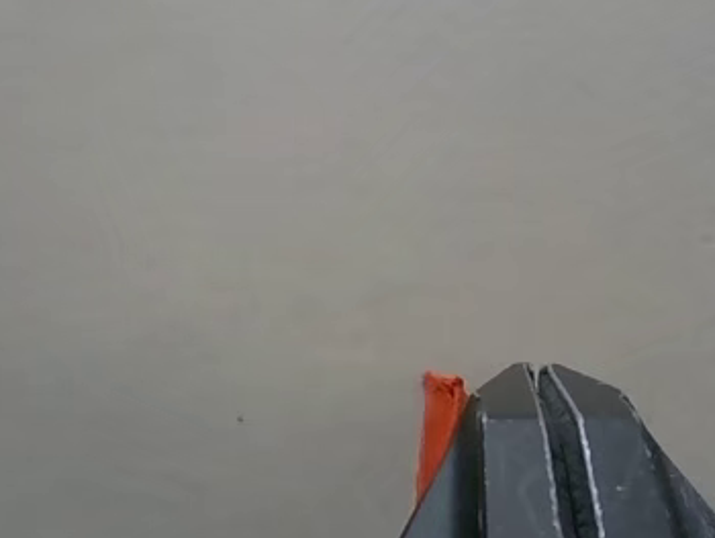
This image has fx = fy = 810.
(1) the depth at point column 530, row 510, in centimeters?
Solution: Estimated at 6.3 cm.
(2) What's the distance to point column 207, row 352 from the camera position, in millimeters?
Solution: Estimated at 119 mm.
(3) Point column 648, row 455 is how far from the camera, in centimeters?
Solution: Maybe 6.8 cm.
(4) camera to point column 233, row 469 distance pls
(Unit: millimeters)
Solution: About 115 mm from the camera.
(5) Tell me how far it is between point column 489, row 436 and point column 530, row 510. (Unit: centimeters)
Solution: 0.9 cm
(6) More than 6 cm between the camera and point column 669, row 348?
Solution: yes
